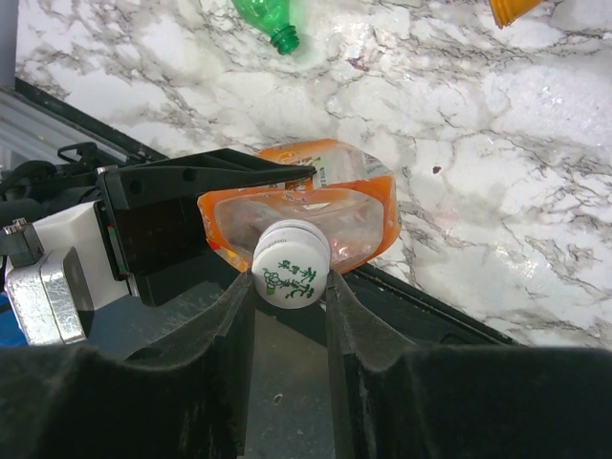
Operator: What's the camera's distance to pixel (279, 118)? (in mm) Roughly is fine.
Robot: approx. 467 mm
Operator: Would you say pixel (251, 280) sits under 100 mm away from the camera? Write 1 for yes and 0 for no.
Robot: 0
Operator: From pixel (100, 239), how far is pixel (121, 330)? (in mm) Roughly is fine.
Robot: approx. 539 mm
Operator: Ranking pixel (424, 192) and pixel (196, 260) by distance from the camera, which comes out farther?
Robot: pixel (424, 192)
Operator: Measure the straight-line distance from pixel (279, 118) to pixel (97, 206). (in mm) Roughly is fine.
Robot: approx. 298 mm
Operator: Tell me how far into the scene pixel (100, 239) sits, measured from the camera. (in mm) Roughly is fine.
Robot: approx. 215 mm
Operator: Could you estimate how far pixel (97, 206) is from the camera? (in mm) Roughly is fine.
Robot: approx. 211 mm
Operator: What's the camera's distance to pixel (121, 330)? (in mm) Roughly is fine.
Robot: approx. 675 mm
